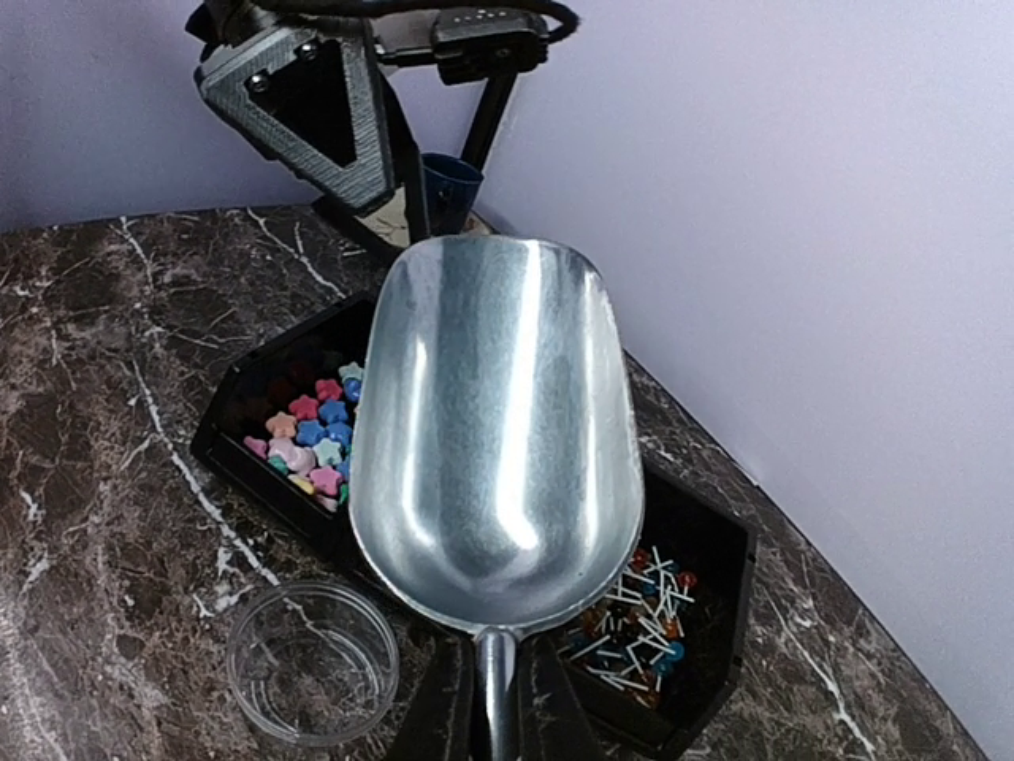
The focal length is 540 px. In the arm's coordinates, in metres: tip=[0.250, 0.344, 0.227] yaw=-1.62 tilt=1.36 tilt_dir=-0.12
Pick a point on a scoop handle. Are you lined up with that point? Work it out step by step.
Scoop handle: at (495, 642)
Spot straight below the gripper: (493, 657)
Error right in the picture ≈ -0.005 m
Error up in the picture ≈ -0.003 m
Picture right, in the arm's axes = (cos(yaw), sin(yaw)) = (cos(-1.62), sin(-1.62)) = (-0.049, -0.999)
Picture up, in the arm's axes = (-sin(yaw), cos(yaw)) = (0.999, -0.049)
Move = error right × picture right + error up × picture up = -0.005 × (-0.049, -0.999) + (-0.003) × (0.999, -0.049) = (-0.003, 0.005) m
Target = tip + move = (0.250, 0.344) + (-0.003, 0.005) = (0.247, 0.349) m
Length of the move = √((-0.003)² + 0.005²) = 0.006 m
Lined up (within 0.02 m)? 0.006 < 0.02, so yes
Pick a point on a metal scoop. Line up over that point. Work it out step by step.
Metal scoop: at (498, 495)
Spot straight below the gripper: (493, 657)
Error right in the picture ≈ 0.000 m
Error up in the picture ≈ 0.039 m
Picture right, in the arm's axes = (cos(yaw), sin(yaw)) = (cos(-1.62), sin(-1.62)) = (-0.049, -0.999)
Picture up, in the arm's axes = (-sin(yaw), cos(yaw)) = (0.999, -0.049)
Move = error right × picture right + error up × picture up = 0.000 × (-0.049, -0.999) + 0.039 × (0.999, -0.049) = (0.039, -0.002) m
Target = tip + move = (0.250, 0.344) + (0.039, -0.002) = (0.289, 0.342) m
Length of the move = √(0.039² + (-0.002)²) = 0.039 m
Lined up already (within 0.02 m)? 0.039 ≥ 0.02, so no
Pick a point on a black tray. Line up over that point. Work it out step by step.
Black tray: at (691, 531)
Spot straight below the gripper: (493, 657)
Error right in the picture ≈ 0.219 m
Error up in the picture ≈ 0.191 m
Picture right, in the arm's axes = (cos(yaw), sin(yaw)) = (cos(-1.62), sin(-1.62)) = (-0.049, -0.999)
Picture up, in the arm's axes = (-sin(yaw), cos(yaw)) = (0.999, -0.049)
Move = error right × picture right + error up × picture up = 0.219 × (-0.049, -0.999) + 0.191 × (0.999, -0.049) = (0.180, -0.228) m
Target = tip + move = (0.250, 0.344) + (0.180, -0.228) = (0.430, 0.116) m
Length of the move = √(0.180² + (-0.228)²) = 0.290 m
Lined up already (within 0.02 m)? 0.290 ≥ 0.02, so no
